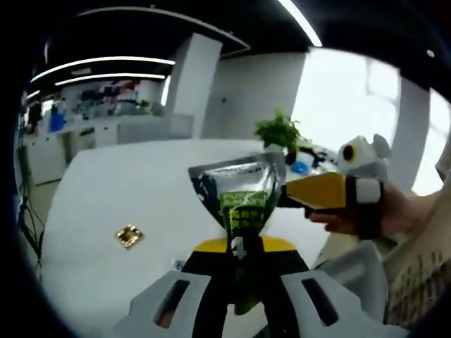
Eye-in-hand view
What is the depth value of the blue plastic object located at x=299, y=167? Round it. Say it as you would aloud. Ninety-four centimetres.
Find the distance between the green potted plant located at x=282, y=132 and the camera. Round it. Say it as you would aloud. One hundred one centimetres.
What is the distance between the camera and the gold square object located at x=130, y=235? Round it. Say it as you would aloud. Twenty-seven centimetres.
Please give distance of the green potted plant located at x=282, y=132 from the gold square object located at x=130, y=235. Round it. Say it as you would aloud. One hundred three centimetres.
